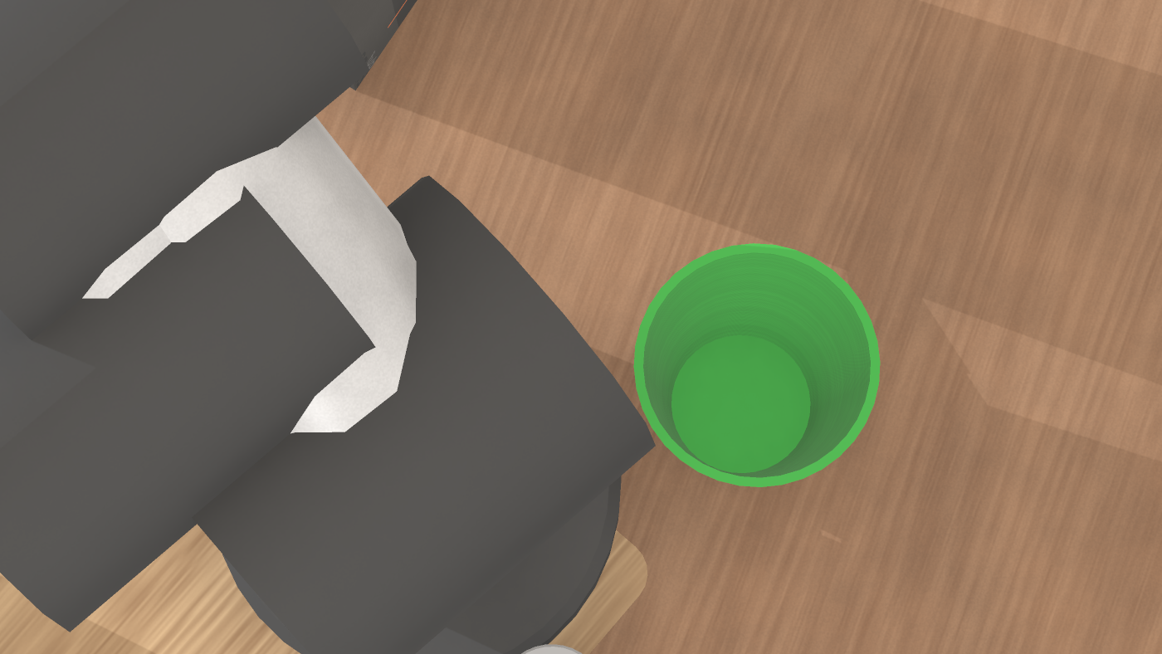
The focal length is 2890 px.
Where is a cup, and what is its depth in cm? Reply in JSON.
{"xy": [757, 365], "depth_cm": 100.9}
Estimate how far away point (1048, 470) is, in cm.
100.7
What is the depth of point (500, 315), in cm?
80.2
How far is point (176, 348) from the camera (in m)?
0.759
